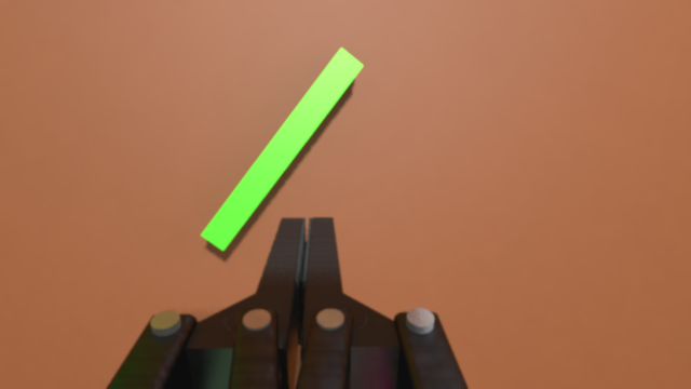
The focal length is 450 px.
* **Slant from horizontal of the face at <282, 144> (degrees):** 0
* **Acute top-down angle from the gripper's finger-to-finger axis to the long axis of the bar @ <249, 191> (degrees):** 53
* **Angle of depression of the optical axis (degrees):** 81
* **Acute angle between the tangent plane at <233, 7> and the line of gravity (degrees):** 90
